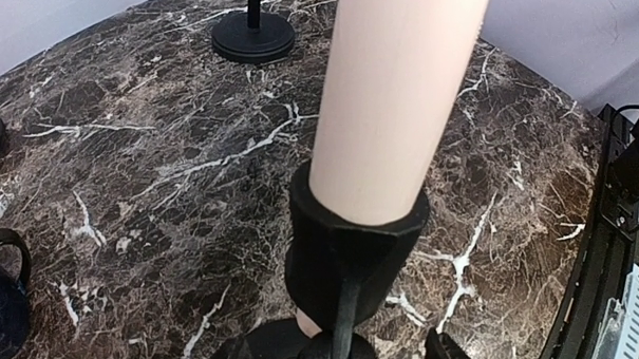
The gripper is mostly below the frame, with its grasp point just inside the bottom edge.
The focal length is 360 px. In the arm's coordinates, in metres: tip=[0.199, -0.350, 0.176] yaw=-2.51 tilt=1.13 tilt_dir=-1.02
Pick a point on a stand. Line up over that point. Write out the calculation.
Stand: pixel (251, 36)
Going straight down, the gripper lands at: (337, 354)
Gap right in the image ≈ -0.081 m
Gap up in the image ≈ 0.386 m
Image right, in the arm's axes = (cos(yaw), sin(yaw)) = (cos(-2.51), sin(-2.51)) = (-0.807, -0.590)
Image up, in the arm's axes = (-sin(yaw), cos(yaw)) = (0.590, -0.807)
Move = gap right * image right + gap up * image up = -0.081 * (-0.807, -0.590) + 0.386 * (0.590, -0.807) = (0.293, -0.264) m
Target = tip + move = (0.199, -0.350) + (0.293, -0.264) = (0.492, -0.614) m
Length of the move = sqrt(0.293^2 + (-0.264)^2) = 0.394 m
Lined up before moving (within 0.02 m)? 0.394 >= 0.02, so no
